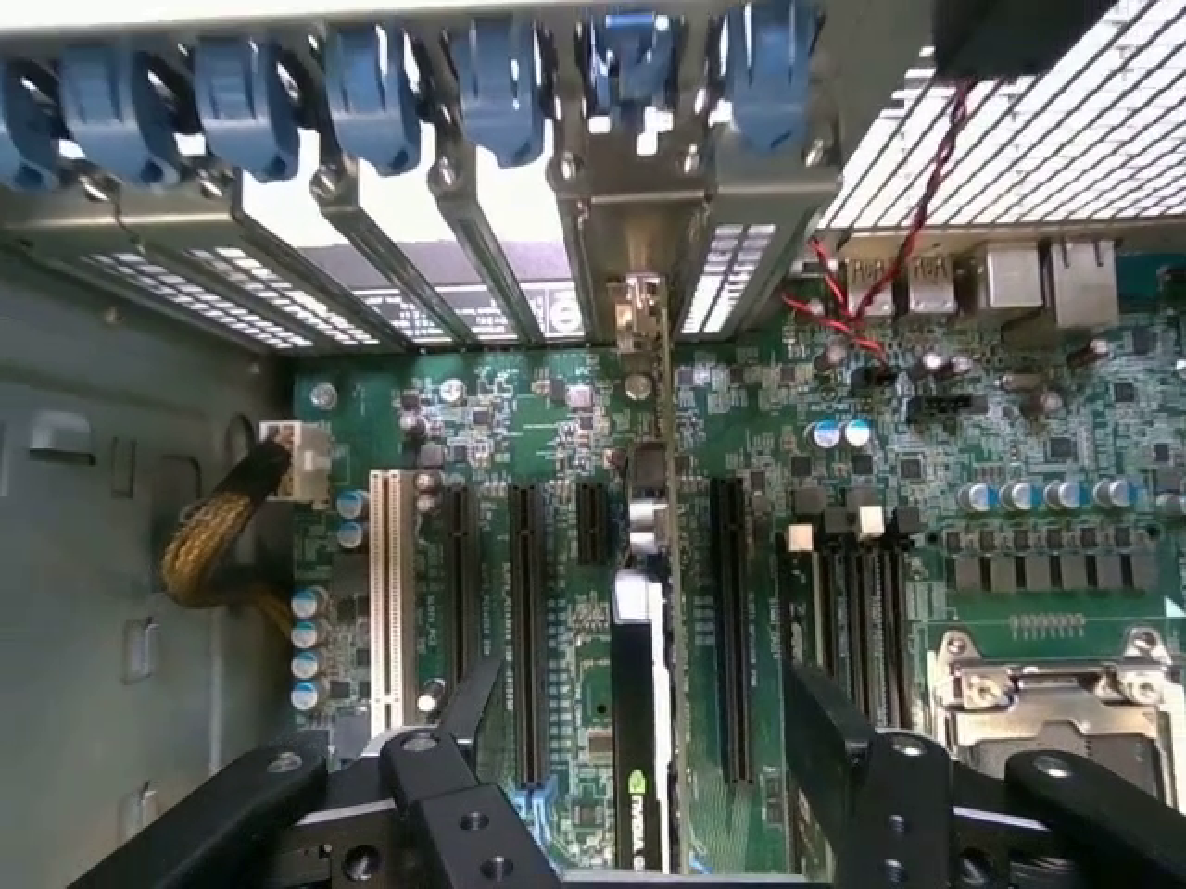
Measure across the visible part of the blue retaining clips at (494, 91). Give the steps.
Actual span: about 1.1 cm
Edges: (460, 96), (537, 87)
Span in the image = sqrt((537 - 460)^2 + (96 - 87)^2) = 78 px
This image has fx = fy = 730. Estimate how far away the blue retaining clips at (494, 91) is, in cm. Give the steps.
Distance from the camera = focal length * actual span / span in the image = 730 * 1.1 / 78 = 10.3 cm
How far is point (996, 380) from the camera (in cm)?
22.3
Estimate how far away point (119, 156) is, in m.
0.11
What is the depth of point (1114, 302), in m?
0.20
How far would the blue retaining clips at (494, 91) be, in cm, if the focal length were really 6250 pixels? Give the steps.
Distance from the camera = focal length * actual span / span in the image = 6250 * 1.1 / 78 = 88.1 cm
